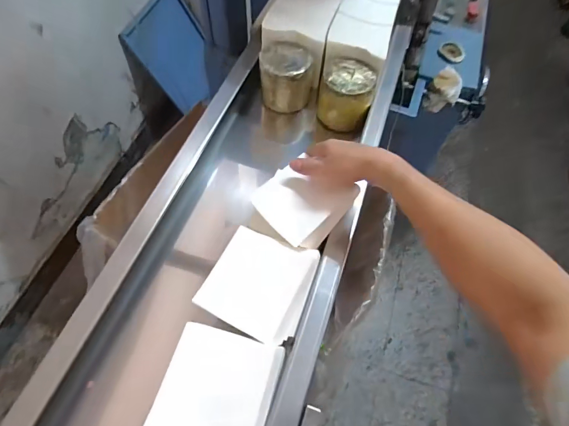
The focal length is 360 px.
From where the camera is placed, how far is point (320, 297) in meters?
0.479

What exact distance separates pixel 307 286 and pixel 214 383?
163 millimetres

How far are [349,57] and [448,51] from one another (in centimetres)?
54.5

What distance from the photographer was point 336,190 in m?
0.475

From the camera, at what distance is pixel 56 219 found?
1.367 meters

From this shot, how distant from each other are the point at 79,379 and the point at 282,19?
0.665 meters

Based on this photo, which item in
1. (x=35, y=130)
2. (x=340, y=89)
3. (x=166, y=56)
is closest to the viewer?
(x=340, y=89)

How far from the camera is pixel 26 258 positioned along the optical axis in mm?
1301

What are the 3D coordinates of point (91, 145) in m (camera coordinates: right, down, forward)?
(-0.780, -0.273, 1.456)

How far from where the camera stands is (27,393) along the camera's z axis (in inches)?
16.08

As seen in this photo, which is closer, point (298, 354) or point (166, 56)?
point (298, 354)

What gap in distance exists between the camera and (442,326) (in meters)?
1.394

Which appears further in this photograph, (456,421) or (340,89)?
(456,421)

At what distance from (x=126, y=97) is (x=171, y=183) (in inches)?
48.07

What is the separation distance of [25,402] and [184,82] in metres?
1.492

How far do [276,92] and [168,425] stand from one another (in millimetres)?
545

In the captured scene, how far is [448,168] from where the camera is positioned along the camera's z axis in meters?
1.685

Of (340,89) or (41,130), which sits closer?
(340,89)

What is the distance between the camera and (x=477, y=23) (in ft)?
3.644

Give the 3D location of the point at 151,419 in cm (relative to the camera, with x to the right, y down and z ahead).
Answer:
(-13.7, 21.3, 37.1)

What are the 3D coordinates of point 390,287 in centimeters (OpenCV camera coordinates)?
(43.4, 30.6, 147.6)

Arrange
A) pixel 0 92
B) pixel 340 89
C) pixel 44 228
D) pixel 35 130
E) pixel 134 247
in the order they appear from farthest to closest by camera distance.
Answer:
pixel 44 228
pixel 35 130
pixel 0 92
pixel 340 89
pixel 134 247

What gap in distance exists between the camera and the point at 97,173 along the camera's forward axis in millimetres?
1527
